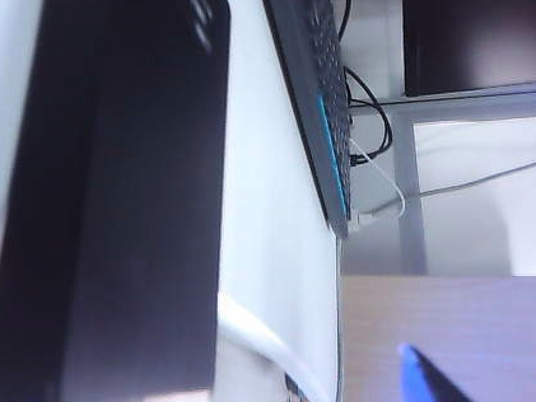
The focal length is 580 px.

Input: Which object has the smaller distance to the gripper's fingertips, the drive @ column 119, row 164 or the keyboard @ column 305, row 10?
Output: The drive.
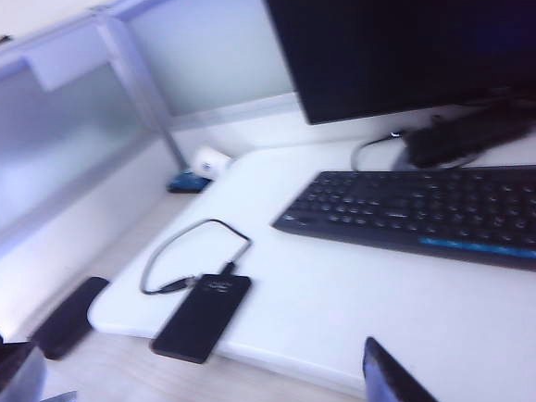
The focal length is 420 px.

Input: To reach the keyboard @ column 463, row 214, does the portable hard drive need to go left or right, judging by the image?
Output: Right.
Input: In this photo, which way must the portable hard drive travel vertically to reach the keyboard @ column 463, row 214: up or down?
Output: Up.
